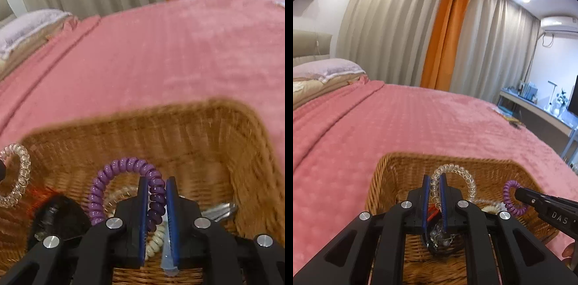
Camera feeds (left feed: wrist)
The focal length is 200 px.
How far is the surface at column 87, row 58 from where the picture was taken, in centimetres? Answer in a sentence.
The surface at column 87, row 58 sits 56.1 centimetres from the camera.
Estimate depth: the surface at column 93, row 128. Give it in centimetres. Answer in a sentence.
From the lens, the surface at column 93, row 128 is about 21.8 centimetres away.
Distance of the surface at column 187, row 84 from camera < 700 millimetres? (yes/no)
yes
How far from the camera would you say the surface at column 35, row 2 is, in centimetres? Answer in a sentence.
The camera sees the surface at column 35, row 2 at a depth of 150.7 centimetres.
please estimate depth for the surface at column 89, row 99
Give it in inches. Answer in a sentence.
From the viewpoint of this photo, the surface at column 89, row 99 is 14.9 inches away.
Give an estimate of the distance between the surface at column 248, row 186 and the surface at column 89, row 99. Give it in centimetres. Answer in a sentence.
The surface at column 248, row 186 and the surface at column 89, row 99 sit about 32.1 centimetres from each other.
